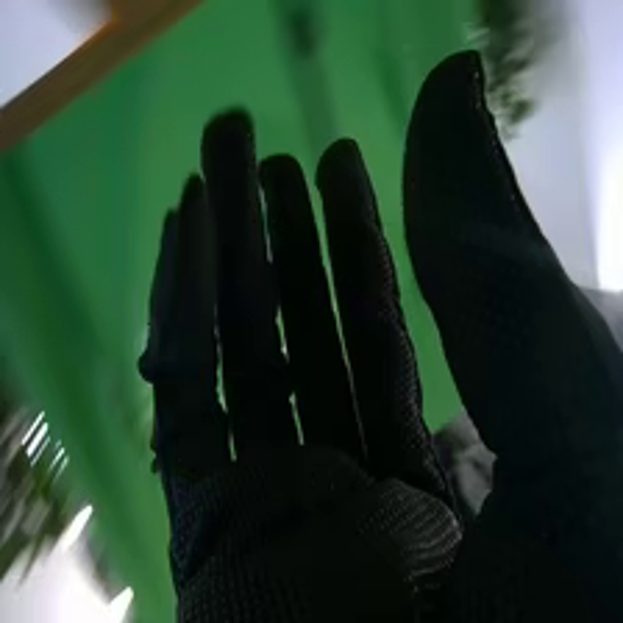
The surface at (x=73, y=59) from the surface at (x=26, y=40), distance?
Roughly 43 millimeters in a straight line.
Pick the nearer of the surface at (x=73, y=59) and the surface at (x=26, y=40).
Going with the surface at (x=26, y=40).
